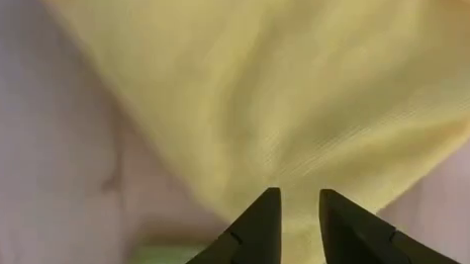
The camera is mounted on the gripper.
How far off are the gripper fingertips from the yellow towel near (289, 86)? No need to be exact.

Roughly 2 inches.

